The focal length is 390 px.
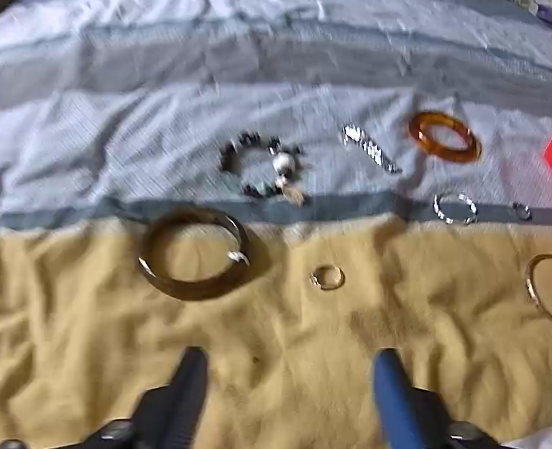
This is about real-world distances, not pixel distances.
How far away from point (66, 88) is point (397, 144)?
0.386 m

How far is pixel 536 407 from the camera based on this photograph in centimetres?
18.6

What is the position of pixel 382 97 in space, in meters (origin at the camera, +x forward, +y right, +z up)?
(0.407, 0.118, 0.144)

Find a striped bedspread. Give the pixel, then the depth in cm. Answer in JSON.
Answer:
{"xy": [33, 320], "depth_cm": 21.7}

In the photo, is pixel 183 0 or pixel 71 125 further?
pixel 183 0

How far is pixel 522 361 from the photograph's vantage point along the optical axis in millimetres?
206

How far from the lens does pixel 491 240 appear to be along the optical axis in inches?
10.98

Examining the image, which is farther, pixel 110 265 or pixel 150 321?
pixel 110 265

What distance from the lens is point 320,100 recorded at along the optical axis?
0.395 meters

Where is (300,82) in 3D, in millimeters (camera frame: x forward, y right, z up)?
(420, 27, 163)

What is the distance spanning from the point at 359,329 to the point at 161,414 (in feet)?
0.520

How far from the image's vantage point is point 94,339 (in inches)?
8.09

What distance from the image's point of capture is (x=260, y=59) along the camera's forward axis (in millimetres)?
454

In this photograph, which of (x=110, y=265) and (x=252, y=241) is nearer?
(x=110, y=265)

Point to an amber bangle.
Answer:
(444, 136)

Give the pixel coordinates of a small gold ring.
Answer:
[329, 277]

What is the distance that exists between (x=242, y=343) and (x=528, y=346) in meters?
0.194

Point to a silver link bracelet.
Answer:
(455, 208)

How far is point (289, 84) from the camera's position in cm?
41.6

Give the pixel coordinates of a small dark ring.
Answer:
(520, 212)

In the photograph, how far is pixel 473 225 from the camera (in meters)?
0.289

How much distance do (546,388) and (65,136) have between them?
458 mm

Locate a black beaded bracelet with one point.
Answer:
[264, 165]
